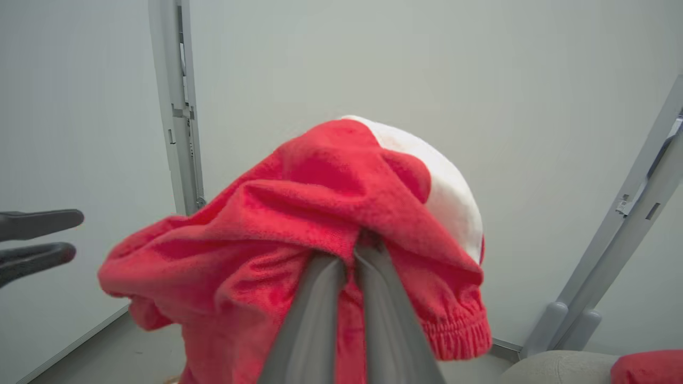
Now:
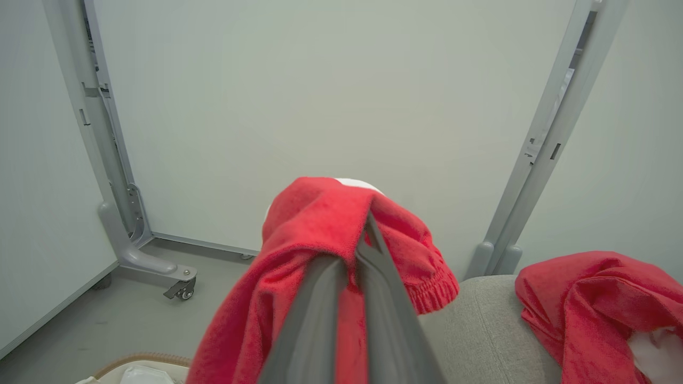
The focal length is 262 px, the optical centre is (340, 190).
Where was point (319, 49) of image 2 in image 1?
[395, 86]
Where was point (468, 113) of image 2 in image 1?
[552, 161]
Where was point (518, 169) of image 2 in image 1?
[607, 226]
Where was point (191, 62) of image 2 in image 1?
[270, 92]
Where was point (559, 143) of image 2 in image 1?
[658, 202]
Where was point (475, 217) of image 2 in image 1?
[549, 273]
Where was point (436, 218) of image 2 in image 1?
[503, 268]
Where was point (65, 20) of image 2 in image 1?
[165, 49]
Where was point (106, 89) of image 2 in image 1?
[191, 111]
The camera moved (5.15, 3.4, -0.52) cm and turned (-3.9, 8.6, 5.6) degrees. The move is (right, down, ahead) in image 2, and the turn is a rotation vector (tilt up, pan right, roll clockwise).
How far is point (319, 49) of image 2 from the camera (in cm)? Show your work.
In image 1: (395, 86)
Lens distortion: small
Without the rotation = (395, 86) rotated by (3.9, -8.6, -5.6) degrees = (345, 64)
Parallax in x = 345 - 319 = 26 px
Pixels from centre = 345 - 340 = 5 px
Depth = (focal length * move right - pixels from centre * move ahead) / parallax = (262 * 5.15 - 5 * (-0.52)) / 26 = (1349.3 - (-2.6)) / 26 = 1351.9 / 26 = 52.0 cm
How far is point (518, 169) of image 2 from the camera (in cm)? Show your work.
In image 1: (607, 226)
Lens distortion: too large to triangulate
Depth ≈ 57.4 cm
